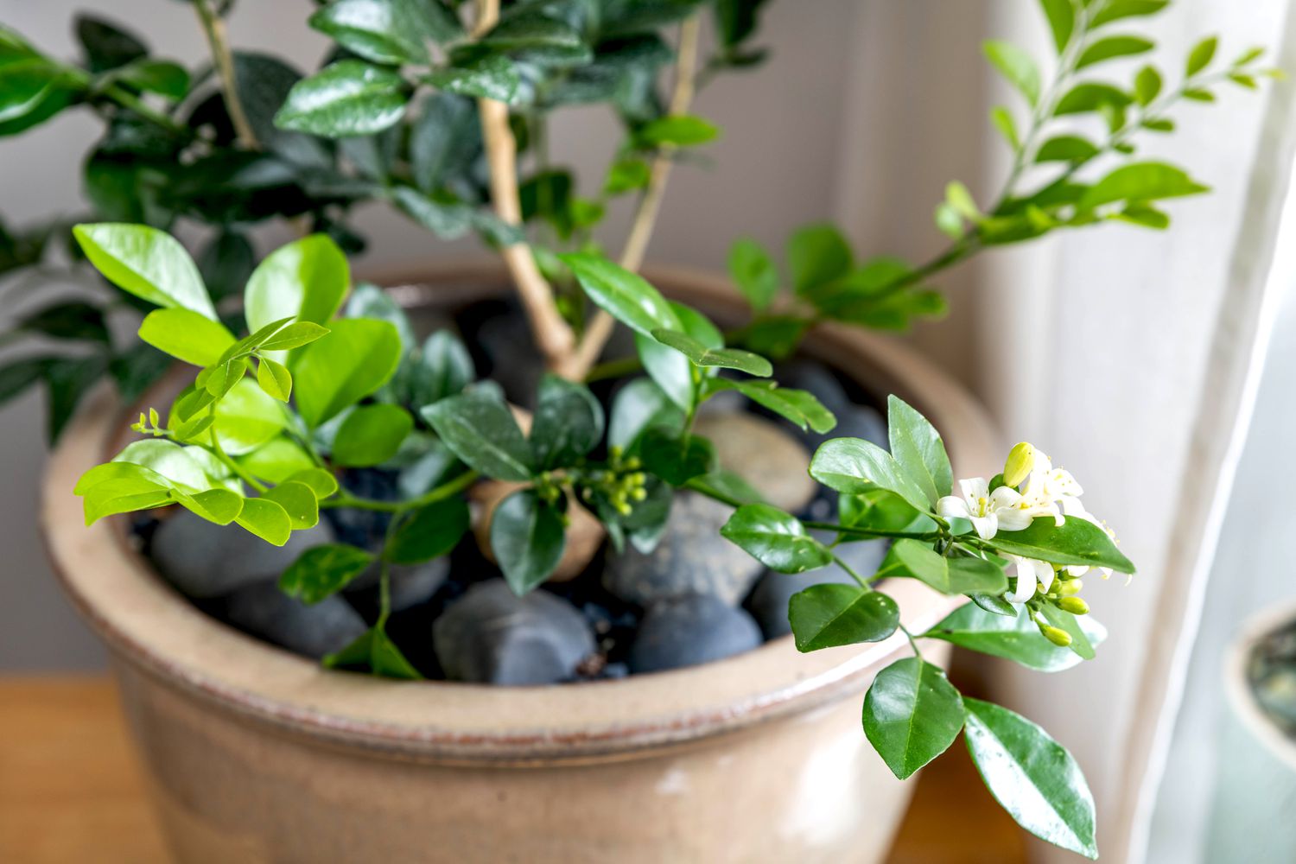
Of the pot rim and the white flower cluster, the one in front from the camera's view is the white flower cluster.
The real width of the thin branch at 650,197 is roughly 0.007 metres.
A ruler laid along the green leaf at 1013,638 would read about 0.046 metres.
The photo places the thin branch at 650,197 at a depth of 0.695 metres.
